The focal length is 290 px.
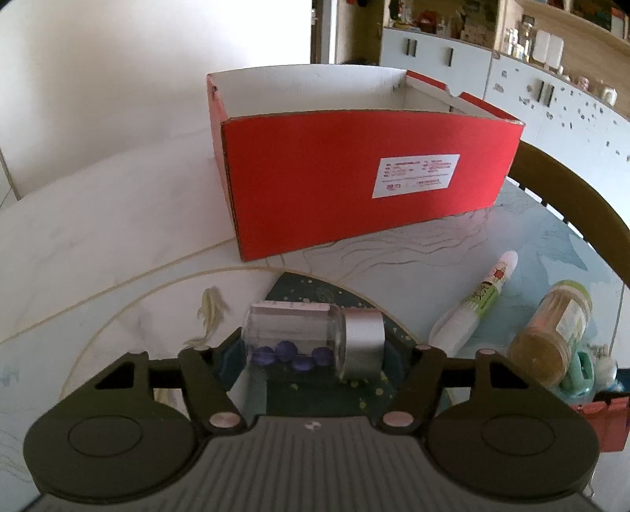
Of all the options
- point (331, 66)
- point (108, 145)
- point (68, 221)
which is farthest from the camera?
point (108, 145)

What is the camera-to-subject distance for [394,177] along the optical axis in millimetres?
205

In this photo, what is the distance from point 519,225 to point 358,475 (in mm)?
327

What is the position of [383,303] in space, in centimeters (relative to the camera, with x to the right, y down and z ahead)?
(4.8, 2.7, 19.5)

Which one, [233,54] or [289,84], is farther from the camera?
[233,54]

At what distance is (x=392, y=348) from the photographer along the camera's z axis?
11.5 cm

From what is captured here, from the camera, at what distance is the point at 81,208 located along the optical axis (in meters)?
0.272

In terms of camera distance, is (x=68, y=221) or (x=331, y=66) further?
(x=331, y=66)

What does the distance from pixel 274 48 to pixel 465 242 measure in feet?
3.590

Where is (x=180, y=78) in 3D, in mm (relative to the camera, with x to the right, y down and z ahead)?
(-466, -649, 816)

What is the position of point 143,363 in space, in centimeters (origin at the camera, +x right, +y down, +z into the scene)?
(-5.5, 3.3, 8.1)

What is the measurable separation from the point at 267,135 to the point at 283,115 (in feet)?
0.047

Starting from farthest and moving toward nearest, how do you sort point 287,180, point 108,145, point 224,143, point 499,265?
point 108,145
point 499,265
point 287,180
point 224,143

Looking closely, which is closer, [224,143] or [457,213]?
[224,143]

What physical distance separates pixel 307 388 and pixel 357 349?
0.048 meters

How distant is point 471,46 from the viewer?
1309 millimetres

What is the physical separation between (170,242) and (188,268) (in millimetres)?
41

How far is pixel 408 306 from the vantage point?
193 millimetres

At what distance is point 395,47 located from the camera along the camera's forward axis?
1791mm

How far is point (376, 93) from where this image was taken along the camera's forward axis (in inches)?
14.07

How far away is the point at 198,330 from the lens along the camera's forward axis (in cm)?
17.5

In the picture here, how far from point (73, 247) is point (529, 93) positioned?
6.651 feet

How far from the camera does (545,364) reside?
0.419ft
